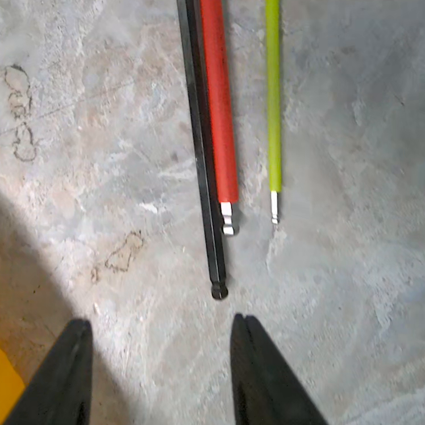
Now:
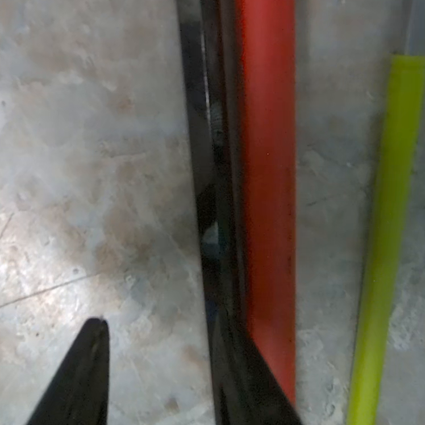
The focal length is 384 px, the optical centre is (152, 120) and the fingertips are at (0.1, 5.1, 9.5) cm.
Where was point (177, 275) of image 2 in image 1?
[175, 83]
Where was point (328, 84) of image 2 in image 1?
out of view
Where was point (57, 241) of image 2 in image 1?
[121, 64]
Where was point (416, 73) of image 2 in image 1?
out of view
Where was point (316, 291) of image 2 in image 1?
[244, 95]
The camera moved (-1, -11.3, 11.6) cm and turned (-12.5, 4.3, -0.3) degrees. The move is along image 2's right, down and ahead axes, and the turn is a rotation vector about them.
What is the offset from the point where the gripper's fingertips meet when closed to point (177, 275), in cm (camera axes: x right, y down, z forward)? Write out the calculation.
Same point in image 1: (175, 83)
Lens distortion: small
Corrected for the turn = (175, 83) rotated by (12.5, -4.3, 0.3) degrees = (147, -5)
Shift in y = -5 - 275 = -280 px
Pixels from centre = -5 - 120 = -125 px
Depth = (focal length * move down - pixels from centre * move ahead) / shift = (384 * (-11.3) - (-125) * 11.6) / (-280) = (-4339.2 - (-1450)) / (-280) = -2889.2 / (-280) = 10.3 cm
Right of the camera ~ 0.7 cm
Down from the camera ~ 3.9 cm
Offset = (right, down, depth) - fingertips = (0.7, 3.9, 10.3) - (0.1, 5.1, 9.5) = (0.6, -1.2, 0.8) cm
Between the fingers? maybe
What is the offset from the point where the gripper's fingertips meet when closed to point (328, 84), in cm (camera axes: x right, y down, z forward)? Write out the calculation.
Same point in image 1: out of view, so can't triangulate
Depth ~ 10.1 cm
Right of the camera = (x - centre x) * depth / focal length = (328 - 152) * 10.1 / 384 = 4.6 cm
Down from the camera = (y - centre y) * depth / focal length = (84 - 120) * 10.1 / 384 = -0.9 cm
Offset = (right, down, depth) - fingertips = (4.6, -0.9, 10.1) - (0.1, 5.1, 9.5) = (4.5, -6.0, 0.6) cm
Between the fingers? no
